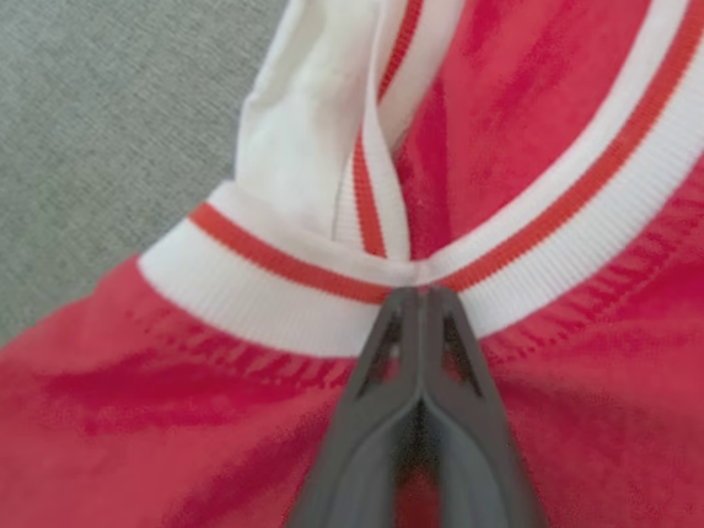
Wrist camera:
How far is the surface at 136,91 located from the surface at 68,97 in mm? roughly 21 millimeters
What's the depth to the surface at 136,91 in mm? I'd say 169 millimeters.
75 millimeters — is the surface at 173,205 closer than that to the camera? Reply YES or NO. NO.
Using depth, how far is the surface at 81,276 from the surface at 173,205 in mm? I'd say 28 millimeters.
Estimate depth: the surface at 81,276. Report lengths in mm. Close to 157 millimeters.
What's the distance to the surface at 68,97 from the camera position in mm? The camera is 174 millimeters from the surface at 68,97.
